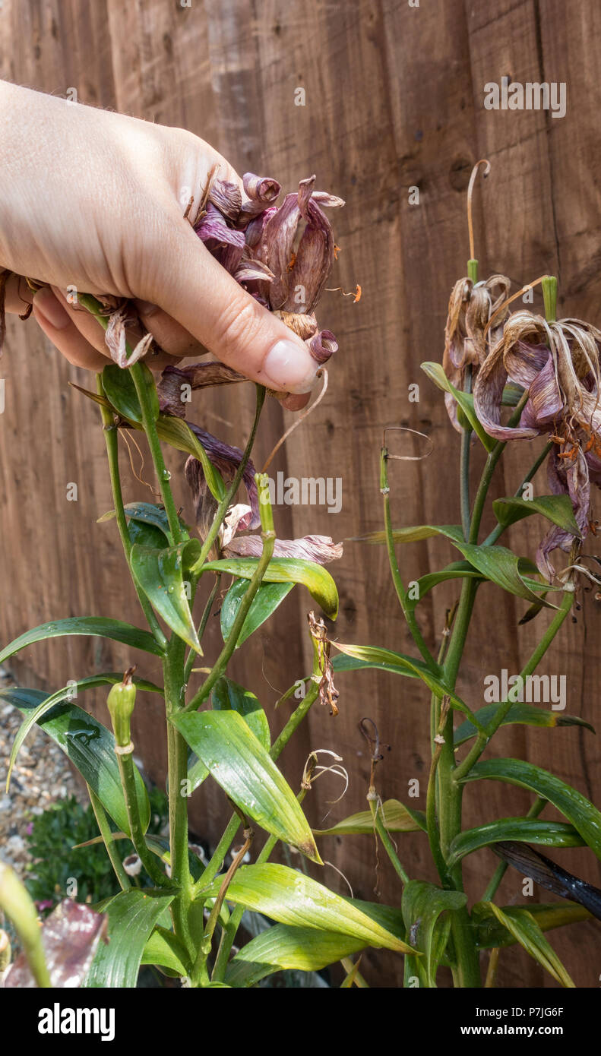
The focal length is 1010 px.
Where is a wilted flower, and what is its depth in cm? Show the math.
Position in the image: (275, 248)
Edges: (226, 181), (336, 349)
Apparent size = √((336 - 226)² + (349 - 181)²) = 201 px
Real size ≈ 7.8 cm
Depth = focal length · real size / apparent size = 1010 · 7.8 / 201 = 39.2 cm
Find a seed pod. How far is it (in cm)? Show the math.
Position in the image: (121, 707)
Edges: (119, 747), (126, 671)
Apparent size = √((126 - 119)² + (747 - 671)²) = 76 px
Real size ≈ 2.6 cm
Depth = focal length · real size / apparent size = 1010 · 2.6 / 76 = 34.6 cm
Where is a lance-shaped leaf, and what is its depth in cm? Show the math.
Position in the image: (305, 903)
Edges: (216, 877), (414, 952)
Apparent size = √((414 - 216)² + (952 - 877)²) = 212 px
Real size ≈ 8.0 cm
Depth = focal length · real size / apparent size = 1010 · 8.0 / 212 = 38.1 cm
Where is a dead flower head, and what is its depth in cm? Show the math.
Position in the image: (470, 330)
Edges: (453, 425), (493, 275)
Apparent size = √((493 - 453)² + (425 - 275)²) = 155 px
Real size ≈ 7.2 cm
Depth = focal length · real size / apparent size = 1010 · 7.2 / 155 = 46.9 cm
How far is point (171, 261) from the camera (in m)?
0.404
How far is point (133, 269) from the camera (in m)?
0.404
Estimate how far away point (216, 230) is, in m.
0.395
